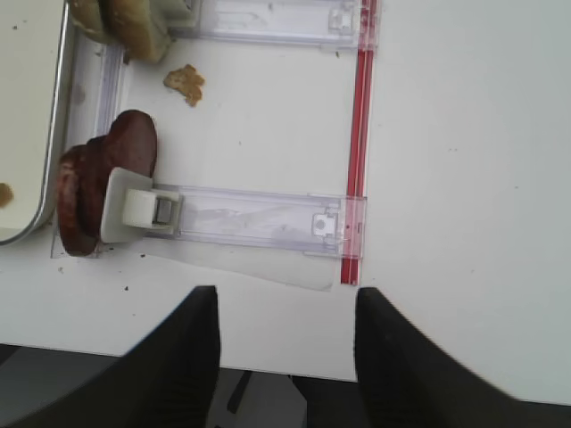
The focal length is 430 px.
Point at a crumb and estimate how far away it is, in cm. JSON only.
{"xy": [185, 80], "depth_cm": 28.1}
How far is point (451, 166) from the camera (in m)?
0.270
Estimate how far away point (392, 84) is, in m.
0.276
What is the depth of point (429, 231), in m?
0.267
